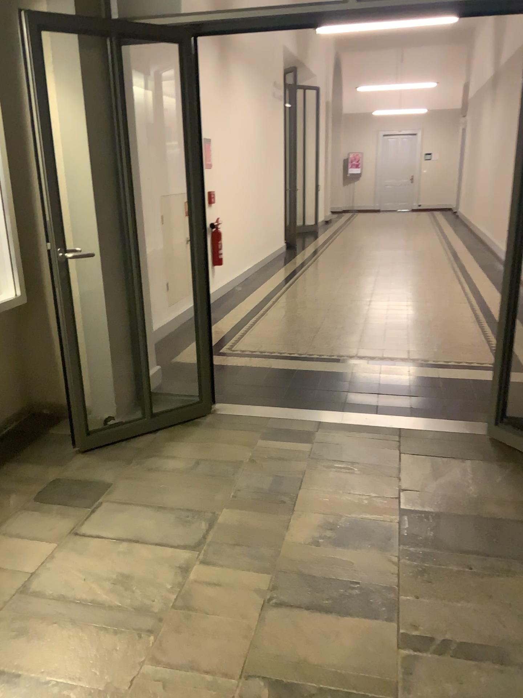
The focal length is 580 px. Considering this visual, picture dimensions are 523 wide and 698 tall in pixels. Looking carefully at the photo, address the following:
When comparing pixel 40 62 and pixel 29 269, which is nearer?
pixel 40 62

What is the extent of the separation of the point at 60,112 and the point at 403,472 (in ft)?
7.65

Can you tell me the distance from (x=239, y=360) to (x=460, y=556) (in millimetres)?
2485

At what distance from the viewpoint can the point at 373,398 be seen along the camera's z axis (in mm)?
3689

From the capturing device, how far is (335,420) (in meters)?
3.39

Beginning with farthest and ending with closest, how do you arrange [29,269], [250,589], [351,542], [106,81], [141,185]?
[141,185], [29,269], [106,81], [351,542], [250,589]

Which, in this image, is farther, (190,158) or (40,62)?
(190,158)

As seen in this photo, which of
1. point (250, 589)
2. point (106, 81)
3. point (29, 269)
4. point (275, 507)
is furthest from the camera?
point (29, 269)

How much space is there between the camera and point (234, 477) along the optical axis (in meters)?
2.81

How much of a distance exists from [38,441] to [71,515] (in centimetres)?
82

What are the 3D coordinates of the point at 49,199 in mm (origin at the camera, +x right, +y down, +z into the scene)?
(-962, -647, 2646)

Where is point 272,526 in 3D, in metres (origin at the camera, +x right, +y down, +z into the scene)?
(0.05, 0.77, 2.42)

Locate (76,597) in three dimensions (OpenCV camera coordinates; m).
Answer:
(-0.65, 0.90, 2.04)

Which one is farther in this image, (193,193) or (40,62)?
(193,193)

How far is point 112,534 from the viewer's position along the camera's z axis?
237 cm

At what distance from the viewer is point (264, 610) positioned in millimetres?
1962

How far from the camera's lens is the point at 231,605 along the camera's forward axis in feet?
6.53

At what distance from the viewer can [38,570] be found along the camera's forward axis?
2.18 m

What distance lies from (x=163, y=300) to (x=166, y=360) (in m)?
1.03

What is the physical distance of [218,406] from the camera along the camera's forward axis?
359 cm

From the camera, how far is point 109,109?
10.2 ft

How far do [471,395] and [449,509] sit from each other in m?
1.37

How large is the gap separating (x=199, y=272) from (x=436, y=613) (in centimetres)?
208
